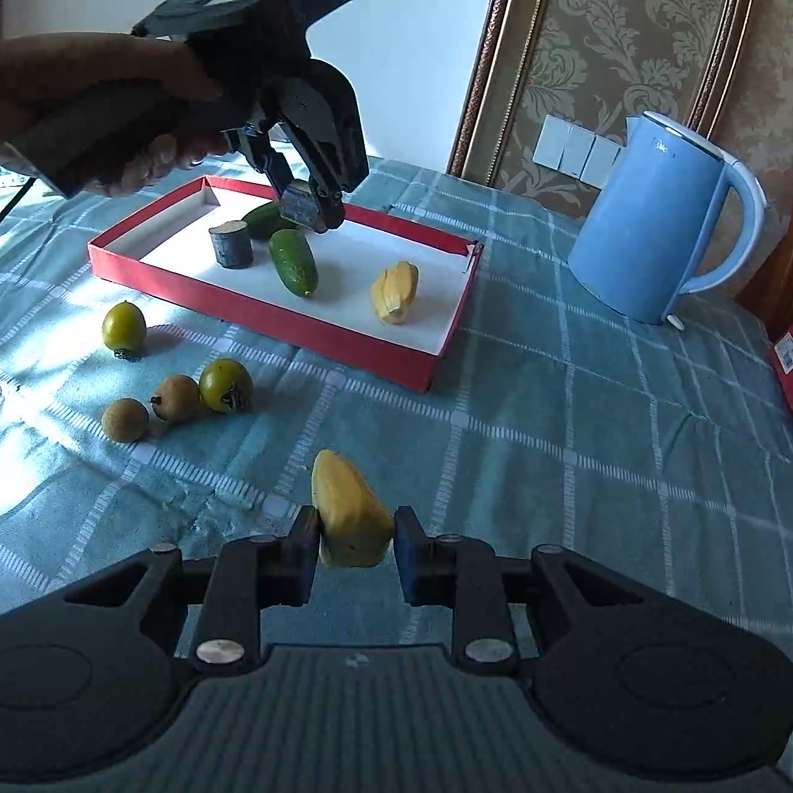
Taking the blue kettle as the reference, is the green tomato @ 225,382 closer or farther from the camera's point of view? Return JSON.
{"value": "closer"}
For grasp planning: is the width of the green tomato @ 225,382 less than 1.3 cm? Return JSON.
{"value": false}
Answer up or down. In the frame, which way is the red box @ 405,366 from the blue kettle? Return JSON.
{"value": "down"}
